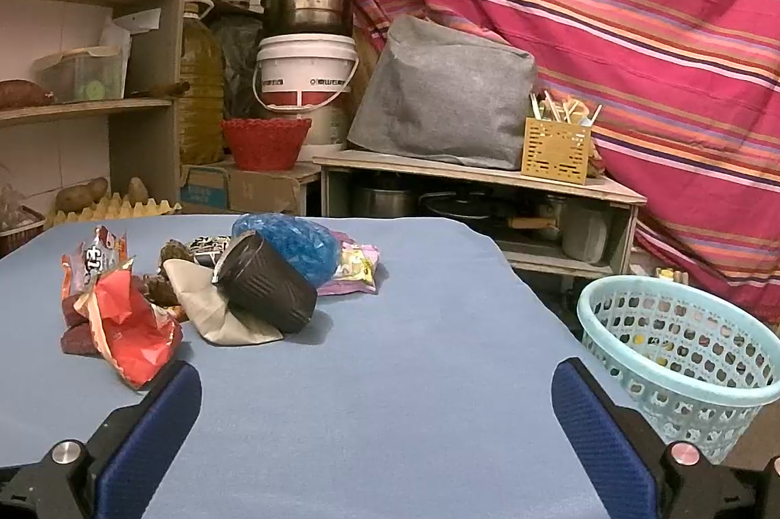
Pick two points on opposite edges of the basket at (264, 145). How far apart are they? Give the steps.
Real size ≈ 18.3 cm
Edge pixels: (228, 145), (302, 143)
Size in pixels = √((302 - 228)² + (145 - 143)²) = 74 px
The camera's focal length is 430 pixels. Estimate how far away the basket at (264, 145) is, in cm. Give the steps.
Depth = focal length · real size / size in pixels = 430 · 18.3 / 74 = 106.3 cm
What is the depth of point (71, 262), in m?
0.383
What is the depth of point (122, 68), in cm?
79.7
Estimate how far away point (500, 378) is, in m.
0.291
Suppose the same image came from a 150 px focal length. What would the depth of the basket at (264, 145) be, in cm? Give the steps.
Depth = focal length · real size / size in pixels = 150 · 18.3 / 74 = 37.1 cm
